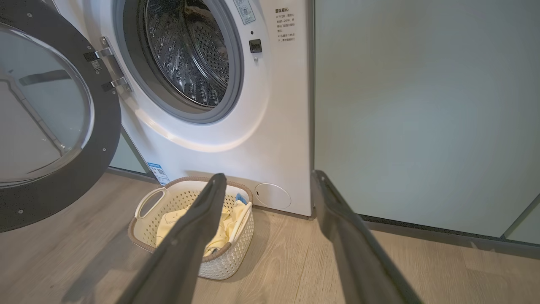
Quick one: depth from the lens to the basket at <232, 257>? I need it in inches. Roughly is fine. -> ~18 inches
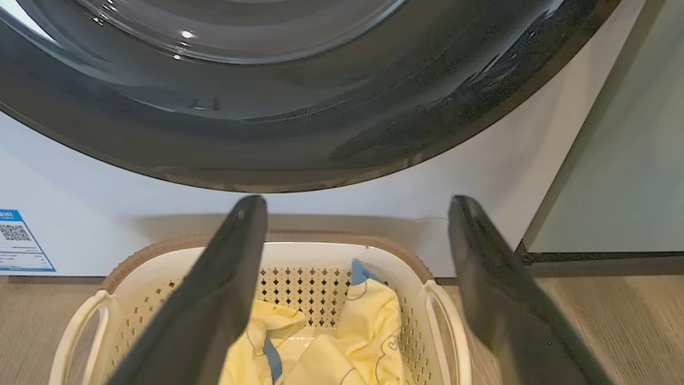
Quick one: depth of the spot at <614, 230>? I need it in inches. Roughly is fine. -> ~21 inches
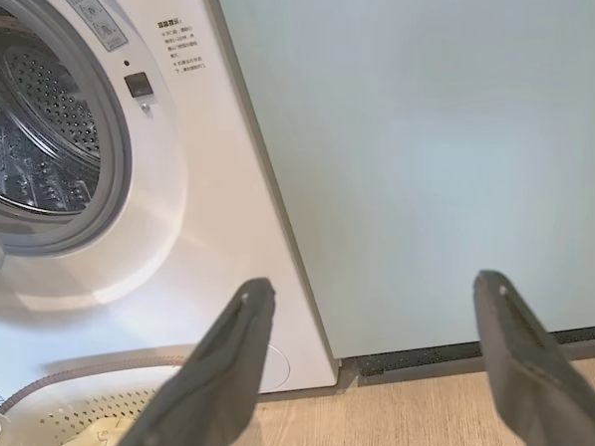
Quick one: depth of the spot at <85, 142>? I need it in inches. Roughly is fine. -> ~23 inches
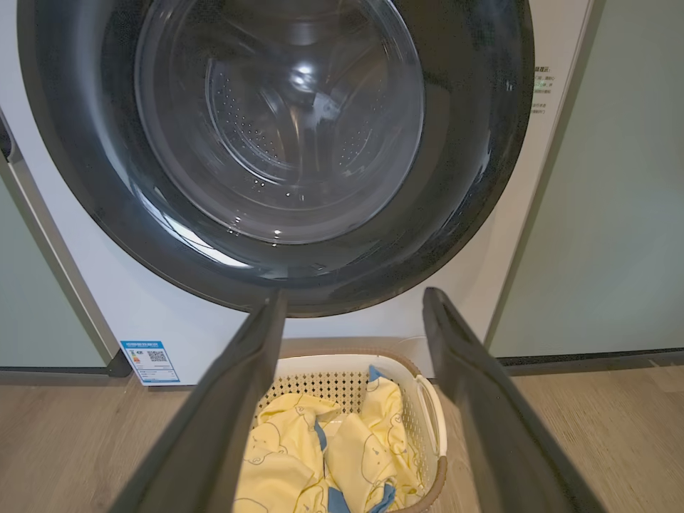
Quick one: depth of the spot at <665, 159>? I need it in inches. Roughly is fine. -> ~16 inches
